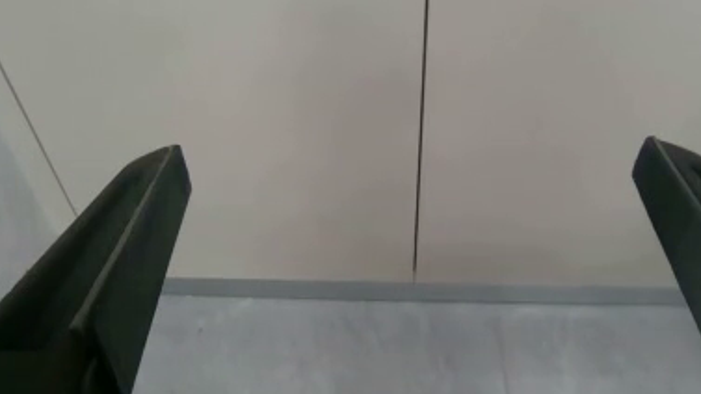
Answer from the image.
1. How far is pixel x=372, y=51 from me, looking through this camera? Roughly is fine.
0.53 m
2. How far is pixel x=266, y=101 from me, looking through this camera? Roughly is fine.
0.58 m
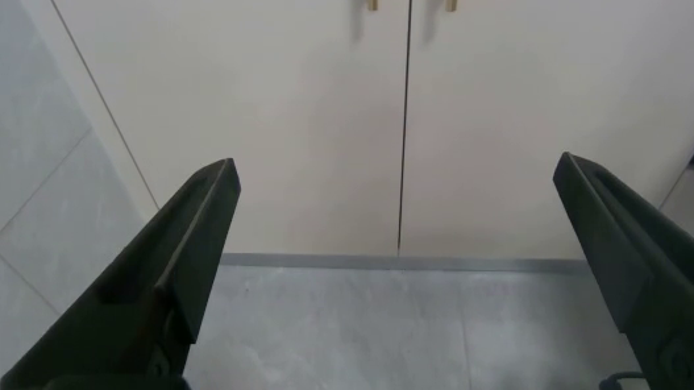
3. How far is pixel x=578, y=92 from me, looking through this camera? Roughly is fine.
0.51 m
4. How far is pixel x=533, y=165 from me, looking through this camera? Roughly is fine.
0.59 m
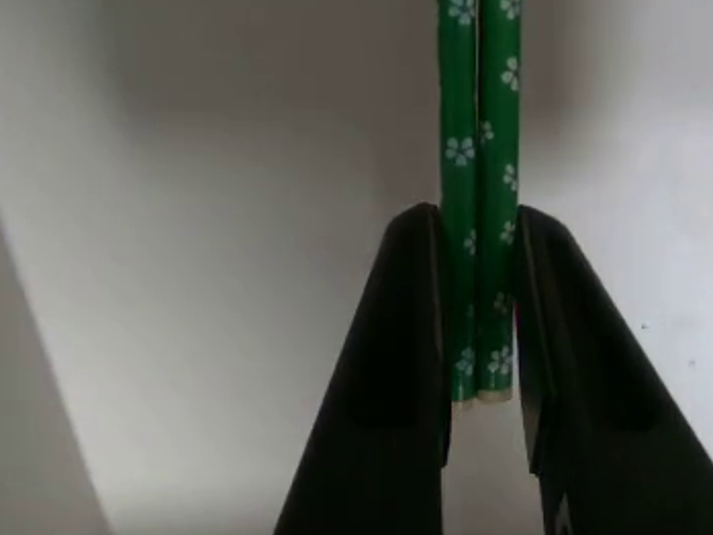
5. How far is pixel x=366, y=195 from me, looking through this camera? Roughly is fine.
0.17 m
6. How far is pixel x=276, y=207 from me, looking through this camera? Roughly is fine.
0.17 m
